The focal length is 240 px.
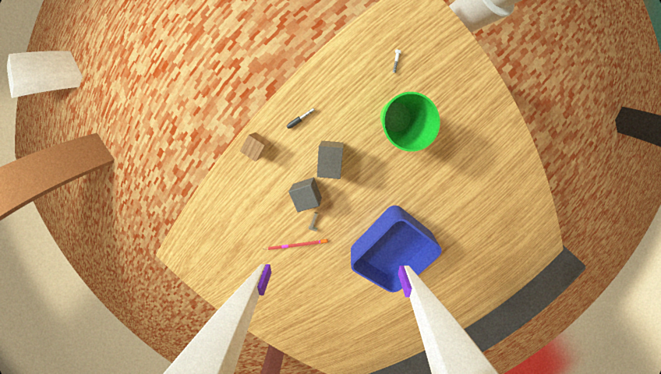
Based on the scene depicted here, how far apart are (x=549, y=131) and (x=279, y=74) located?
5.629ft

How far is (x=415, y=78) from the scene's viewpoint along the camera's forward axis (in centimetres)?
36.1

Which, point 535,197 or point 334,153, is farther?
point 535,197

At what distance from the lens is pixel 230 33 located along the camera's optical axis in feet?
3.271

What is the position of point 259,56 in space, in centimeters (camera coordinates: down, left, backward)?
(-67.0, 36.2, -104.4)

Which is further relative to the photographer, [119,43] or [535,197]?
[119,43]

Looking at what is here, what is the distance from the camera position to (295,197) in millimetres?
405

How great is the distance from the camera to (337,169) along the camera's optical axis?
0.371 m

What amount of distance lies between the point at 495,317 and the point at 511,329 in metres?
0.077

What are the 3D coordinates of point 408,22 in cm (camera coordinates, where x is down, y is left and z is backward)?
(-28.6, -13.5, -32.5)

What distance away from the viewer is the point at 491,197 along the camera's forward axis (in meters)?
0.426

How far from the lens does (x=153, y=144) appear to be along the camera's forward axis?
4.068ft

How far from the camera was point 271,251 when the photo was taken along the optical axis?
502 millimetres

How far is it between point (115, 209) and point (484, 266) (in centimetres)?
249.5

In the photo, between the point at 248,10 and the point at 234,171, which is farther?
the point at 248,10

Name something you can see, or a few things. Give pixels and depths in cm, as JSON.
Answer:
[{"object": "hex key", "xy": [313, 222], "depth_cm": 45.9}, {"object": "bin", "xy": [394, 248], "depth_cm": 47.7}, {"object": "cup", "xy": [410, 121], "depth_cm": 38.3}, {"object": "block", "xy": [330, 160], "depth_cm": 36.6}, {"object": "bolt", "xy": [396, 61], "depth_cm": 34.7}, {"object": "plug", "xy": [299, 119], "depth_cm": 38.9}]

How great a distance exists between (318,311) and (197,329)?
7.533 ft

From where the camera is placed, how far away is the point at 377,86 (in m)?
0.372
